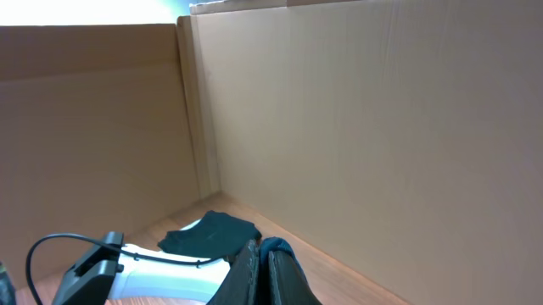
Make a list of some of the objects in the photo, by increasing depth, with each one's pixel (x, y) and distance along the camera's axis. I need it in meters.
cardboard panel: [402, 141], 0.599 m
cardboard panel: [25, 52], 0.713 m
cardboard panel: [98, 150], 0.902 m
cardboard panel: [201, 126], 1.164 m

